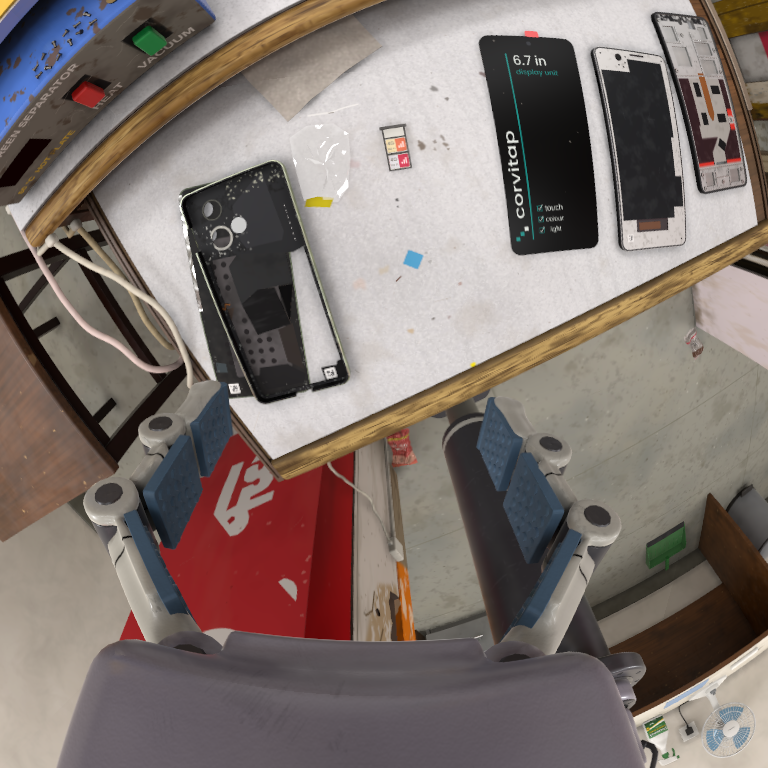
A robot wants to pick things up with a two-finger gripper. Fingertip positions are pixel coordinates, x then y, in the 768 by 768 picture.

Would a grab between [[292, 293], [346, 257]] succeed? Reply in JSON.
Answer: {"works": true}

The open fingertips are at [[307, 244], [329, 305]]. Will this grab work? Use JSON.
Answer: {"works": false, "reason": "too_narrow"}

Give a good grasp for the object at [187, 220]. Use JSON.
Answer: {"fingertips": [[298, 279], [335, 268]]}

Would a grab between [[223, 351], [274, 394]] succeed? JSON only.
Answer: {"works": false, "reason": "slips"}

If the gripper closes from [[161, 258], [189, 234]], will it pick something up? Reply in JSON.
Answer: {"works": false, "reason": "misses"}

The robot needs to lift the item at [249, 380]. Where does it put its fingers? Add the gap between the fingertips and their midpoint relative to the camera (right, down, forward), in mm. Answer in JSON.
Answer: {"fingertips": [[217, 343], [248, 324]], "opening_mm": 29, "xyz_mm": [-111, -36, 275]}

